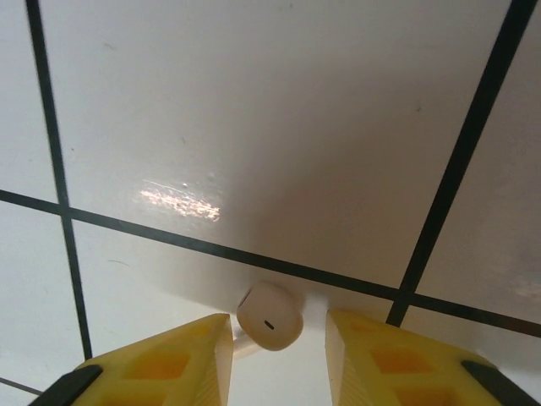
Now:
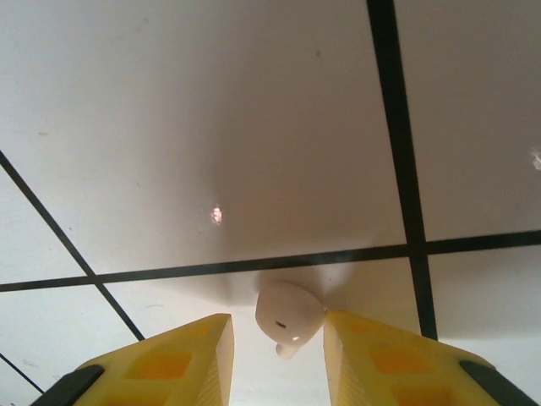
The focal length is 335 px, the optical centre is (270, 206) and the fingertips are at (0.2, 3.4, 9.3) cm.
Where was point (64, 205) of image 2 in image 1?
[82, 123]
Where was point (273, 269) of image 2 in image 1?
[266, 269]
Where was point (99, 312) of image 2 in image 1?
[44, 247]
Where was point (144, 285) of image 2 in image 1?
[120, 238]
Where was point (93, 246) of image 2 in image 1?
[87, 177]
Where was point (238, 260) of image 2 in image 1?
[238, 249]
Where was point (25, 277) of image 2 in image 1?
out of view
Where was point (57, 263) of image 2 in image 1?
[27, 177]
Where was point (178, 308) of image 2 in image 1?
[146, 274]
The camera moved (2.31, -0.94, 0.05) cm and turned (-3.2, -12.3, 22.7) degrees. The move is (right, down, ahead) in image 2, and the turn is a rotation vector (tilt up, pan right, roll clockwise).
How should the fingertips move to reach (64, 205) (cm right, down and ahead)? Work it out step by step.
Match in image 1: (82, 123)
Lens distortion: small
Corrected for the turn = (82, 123) rotated by (3.2, 12.3, -22.7) degrees = (146, 172)
Parallax in x = 146 - 64 = 82 px
Pixels from centre = 146 - 270 = -124 px
Depth = (focal length * move right - pixels from centre * move ahead) / parallax = (335 * 2.31 - (-124) * 0.05) / 82 = (773.85 - (-6.2)) / 82 = 780.05 / 82 = 9.5 cm
Right of the camera = (x - centre x) * depth / focal length = (64 - 270) * 9.5 / 335 = -5.8 cm
Down from the camera = (y - centre y) * depth / focal length = (205 - 206) * 9.5 / 335 = 0.0 cm
From the fingertips = (right, down, depth) - fingertips = (-5.8, 0.0, 9.5) - (0.2, 3.4, 9.3) = (-6.0, -3.4, 0.2) cm
Between the fingers? no
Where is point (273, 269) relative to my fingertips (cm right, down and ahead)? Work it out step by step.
Match in image 1: (266, 269)
Lens distortion: small
Corrected for the turn = (266, 269) rotated by (3.2, 12.3, -22.7) degrees = (358, 234)
Parallax in x = 358 - 273 = 85 px
Pixels from centre = 358 - 270 = 88 px
Depth = (focal length * move right - pixels from centre * move ahead) / parallax = (335 * 2.31 - 88 * 0.05) / 85 = (773.85 - 4.4) / 85 = 769.45 / 85 = 9.1 cm
Right of the camera = (x - centre x) * depth / focal length = (273 - 270) * 9.1 / 335 = 0.1 cm
Down from the camera = (y - centre y) * depth / focal length = (269 - 206) * 9.1 / 335 = 1.7 cm
From the fingertips = (right, down, depth) - fingertips = (0.1, 1.7, 9.1) - (0.2, 3.4, 9.3) = (-0.1, -1.7, -0.2) cm
Between the fingers? maybe
